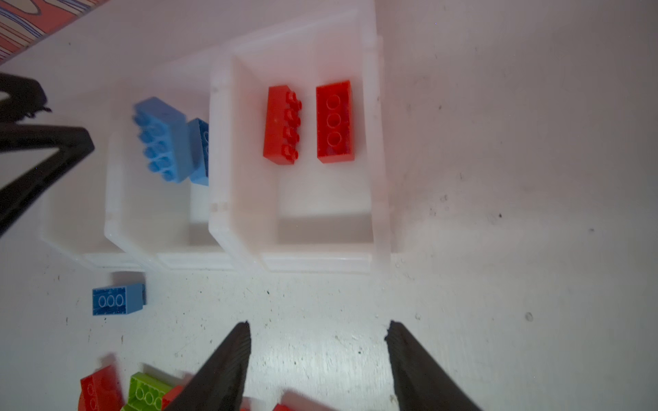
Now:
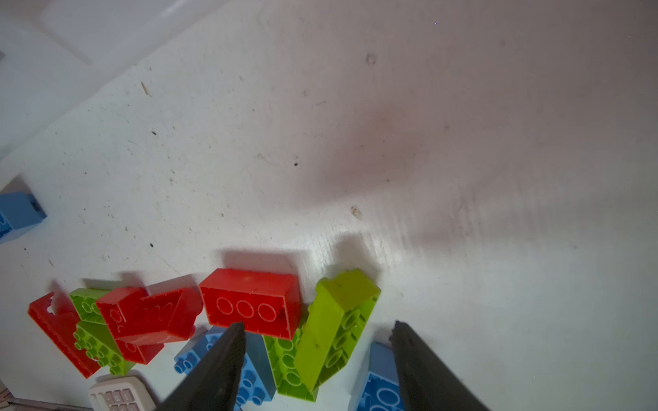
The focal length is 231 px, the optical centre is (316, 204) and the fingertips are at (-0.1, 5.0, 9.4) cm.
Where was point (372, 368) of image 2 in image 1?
out of view
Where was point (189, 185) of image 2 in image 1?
[278, 333]
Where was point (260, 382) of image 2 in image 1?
out of view
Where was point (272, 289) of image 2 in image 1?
out of view
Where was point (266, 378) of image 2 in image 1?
out of view
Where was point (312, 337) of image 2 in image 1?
out of view
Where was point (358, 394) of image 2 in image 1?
out of view
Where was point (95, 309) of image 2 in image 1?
[149, 399]
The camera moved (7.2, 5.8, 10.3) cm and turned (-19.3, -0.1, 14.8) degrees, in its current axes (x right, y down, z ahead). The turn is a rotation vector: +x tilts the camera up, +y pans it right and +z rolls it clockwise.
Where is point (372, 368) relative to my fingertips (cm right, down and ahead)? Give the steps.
In image 1: out of view, so can't triangulate
Depth by eye ~ 13.4 cm
Right of the camera ~ 3.2 cm
Down from the camera ~ 9.0 cm
Offset = (right, down, depth) - fingertips = (3.2, 9.0, 13.4) - (-0.1, 5.0, 9.4) = (3.3, 4.0, 4.0) cm
Is that point where the fingertips would close? no
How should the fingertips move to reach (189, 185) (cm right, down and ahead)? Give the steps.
In image 1: (278, 333)
Lens distortion: small
Without the rotation = (278, 333) rotated by (19.3, 0.1, -14.8) degrees = (304, 249)
Shift in x = 304 - 189 = 115 px
Pixels from centre = 304 - 316 = -12 px
Depth = (focal length * move right - pixels from centre * move ahead) / shift = (231 * 7.2 - (-12) * 10.3) / 115 = (1663.2 - (-123.6)) / 115 = 1786.8 / 115 = 15.5 cm
Right of the camera = (x - centre x) * depth / focal length = (189 - 316) * 15.5 / 231 = -8.5 cm
Down from the camera = (y - centre y) * depth / focal length = (185 - 204) * 15.5 / 231 = -1.3 cm
Offset = (right, down, depth) - fingertips = (-8.5, -1.3, 15.5) - (-0.1, 5.0, 9.4) = (-8.4, -6.3, 6.1) cm
Is that point where the fingertips would close? no
